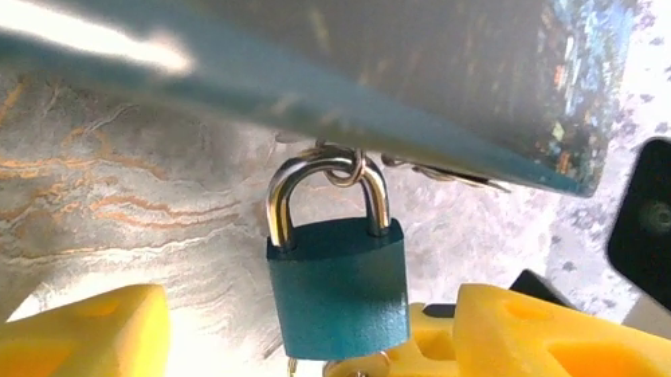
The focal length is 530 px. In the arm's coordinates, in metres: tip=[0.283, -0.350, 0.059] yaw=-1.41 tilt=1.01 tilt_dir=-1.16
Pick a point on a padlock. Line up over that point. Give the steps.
Padlock: pixel (337, 270)
Where the gripper would land: (304, 310)
Error right in the image ≈ 0.000 m
Error up in the image ≈ 0.010 m
Image right, in the arm's axes = (cos(yaw), sin(yaw)) = (cos(-1.41), sin(-1.41)) = (0.160, -0.987)
Image up, in the arm's axes = (-sin(yaw), cos(yaw)) = (0.987, 0.160)
Move = error right × image right + error up × image up = 0.000 × (0.160, -0.987) + 0.010 × (0.987, 0.160) = (0.010, 0.002) m
Target = tip + move = (0.283, -0.350) + (0.010, 0.002) = (0.293, -0.348) m
Distance to move = √(0.010² + 0.002²) = 0.010 m
Lined up before moving (within 0.02 m)? 0.010 < 0.02, so yes
